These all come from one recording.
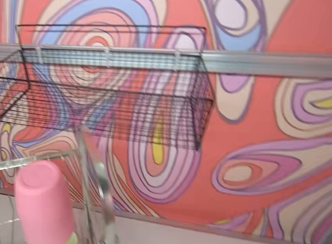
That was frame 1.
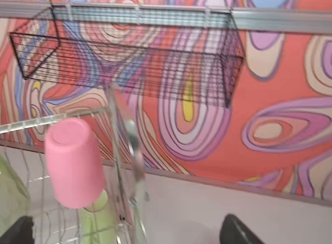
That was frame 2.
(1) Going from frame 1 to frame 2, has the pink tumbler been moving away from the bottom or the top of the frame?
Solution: the bottom
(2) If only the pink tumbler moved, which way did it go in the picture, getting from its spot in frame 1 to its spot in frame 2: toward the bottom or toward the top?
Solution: toward the top
